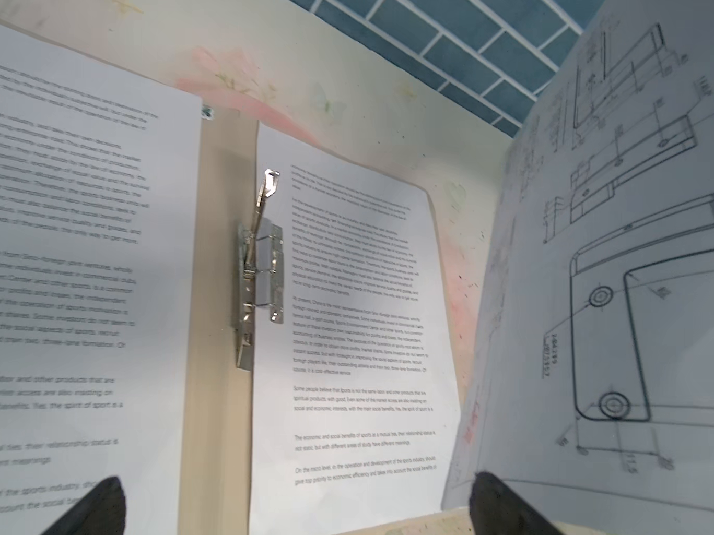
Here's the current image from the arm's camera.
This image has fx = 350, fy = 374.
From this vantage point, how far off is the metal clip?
It's roughly 249 mm from the lens.
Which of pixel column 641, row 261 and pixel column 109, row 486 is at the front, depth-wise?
Pixel column 109, row 486 is closer to the camera.
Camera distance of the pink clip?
This photo doesn't show any pink clip.
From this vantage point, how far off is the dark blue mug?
I don't see any dark blue mug in this image.
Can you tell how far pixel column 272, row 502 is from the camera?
215 mm from the camera.
